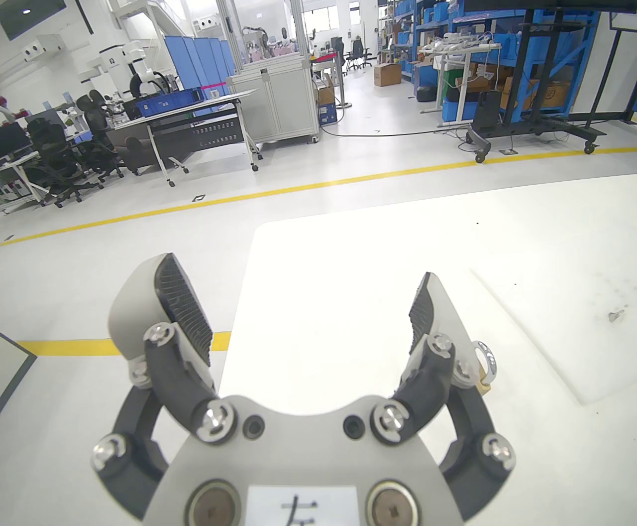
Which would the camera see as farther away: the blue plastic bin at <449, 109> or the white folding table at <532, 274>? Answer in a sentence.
Measured from the camera, the farther of the blue plastic bin at <449, 109> and the white folding table at <532, 274> is the blue plastic bin.
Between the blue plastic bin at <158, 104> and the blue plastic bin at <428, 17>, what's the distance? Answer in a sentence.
The 3D distance between the blue plastic bin at <158, 104> and the blue plastic bin at <428, 17> comes to 448.5 cm.
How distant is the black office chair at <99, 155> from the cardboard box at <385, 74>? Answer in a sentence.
Measured point to point, the cardboard box at <385, 74> and the black office chair at <99, 155> are 550.9 cm apart.
